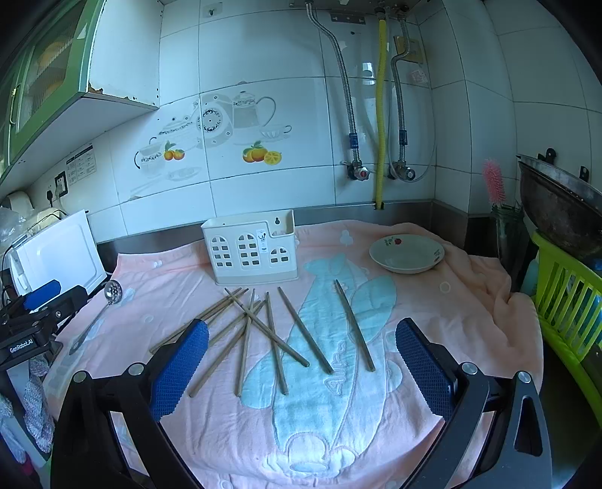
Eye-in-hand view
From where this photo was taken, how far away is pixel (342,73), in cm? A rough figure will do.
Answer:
I'd say 42 centimeters.
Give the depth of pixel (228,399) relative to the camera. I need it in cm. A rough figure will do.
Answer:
It's roughly 25 centimeters from the lens.
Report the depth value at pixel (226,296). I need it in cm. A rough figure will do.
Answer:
46 centimeters, roughly.
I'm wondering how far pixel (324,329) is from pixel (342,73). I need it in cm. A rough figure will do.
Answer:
Best guess: 57 centimeters.
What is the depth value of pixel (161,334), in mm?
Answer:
360 millimeters or so.
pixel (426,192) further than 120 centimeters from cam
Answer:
Nope
